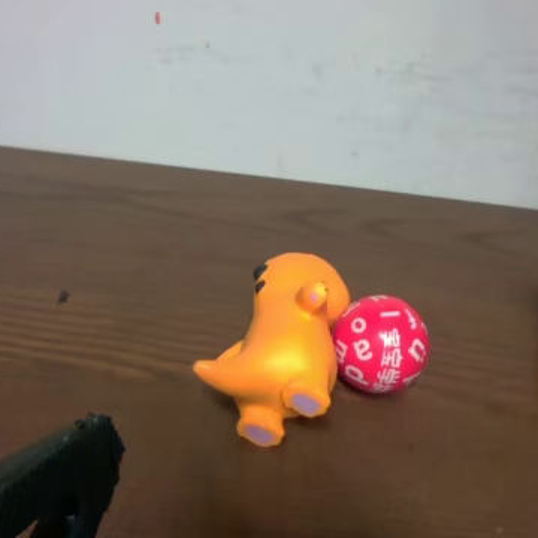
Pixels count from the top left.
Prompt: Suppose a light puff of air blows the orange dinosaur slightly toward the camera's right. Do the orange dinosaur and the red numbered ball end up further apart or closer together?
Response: Closer together.

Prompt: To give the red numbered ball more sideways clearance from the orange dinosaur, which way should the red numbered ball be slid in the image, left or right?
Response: Right.

